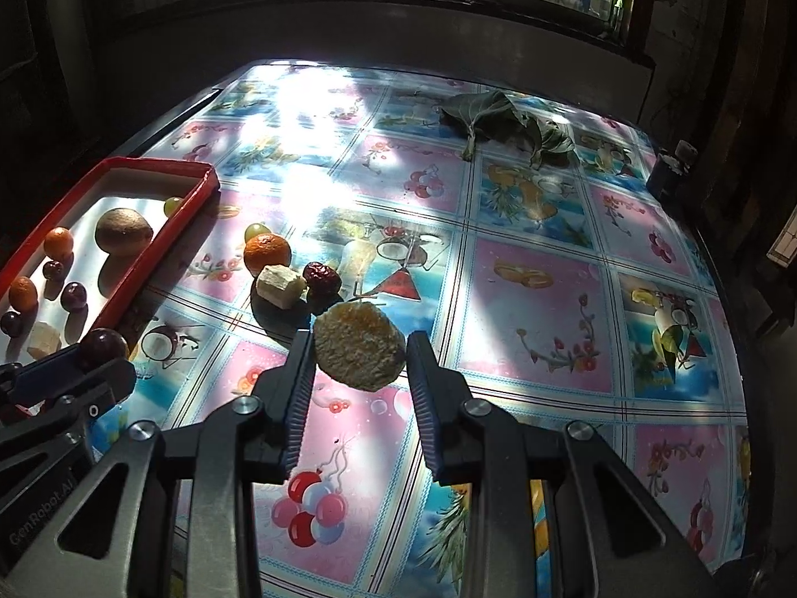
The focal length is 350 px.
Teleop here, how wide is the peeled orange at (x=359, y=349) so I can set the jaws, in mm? 34 mm
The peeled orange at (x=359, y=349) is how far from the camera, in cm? 11.5 cm
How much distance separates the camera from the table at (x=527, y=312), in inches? 9.4 in
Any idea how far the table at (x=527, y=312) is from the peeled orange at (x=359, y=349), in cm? 17.9 cm
